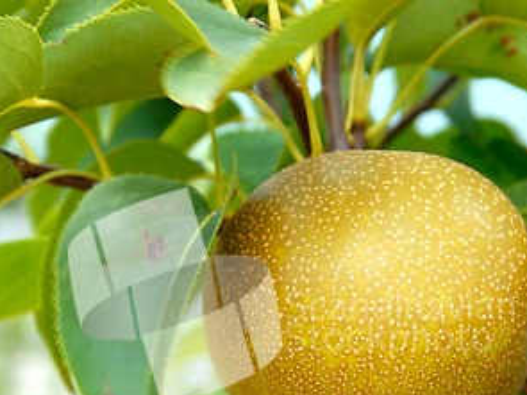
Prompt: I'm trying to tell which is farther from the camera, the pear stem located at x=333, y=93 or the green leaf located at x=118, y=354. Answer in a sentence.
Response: I think the pear stem.

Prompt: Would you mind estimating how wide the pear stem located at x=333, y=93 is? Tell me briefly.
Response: About 4 millimetres.

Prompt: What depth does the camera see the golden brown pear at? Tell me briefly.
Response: Depth: 438 millimetres.

